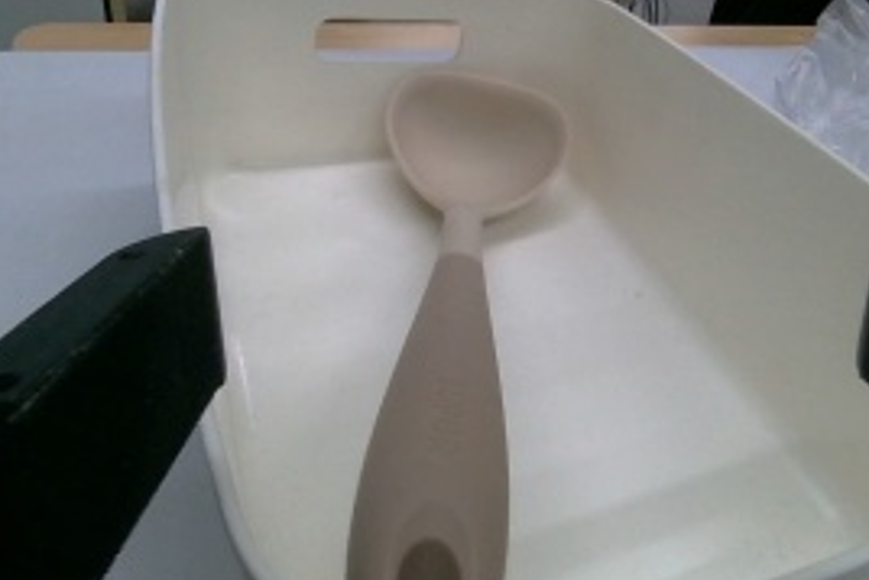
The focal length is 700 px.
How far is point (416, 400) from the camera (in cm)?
12.4
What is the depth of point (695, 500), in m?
0.22
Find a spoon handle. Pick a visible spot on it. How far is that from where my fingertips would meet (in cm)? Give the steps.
Where the fingertips would meet: at (531, 251), depth: about 11.2 cm
Spoon handle: at (429, 510), depth: about 10.0 cm
Ahead = object depth - fingertip depth = 10.0 - 11.2 = -1.2 cm
Right of the fingertips: about -1.6 cm
Down from the fingertips: about 3.6 cm
Total distance = sqrt(ahead^2 + right^2 + down^2) = sqrt((-1.2)^2 + (-1.6)^2 + 3.6^2) = 4.1 cm
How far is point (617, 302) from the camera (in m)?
0.29
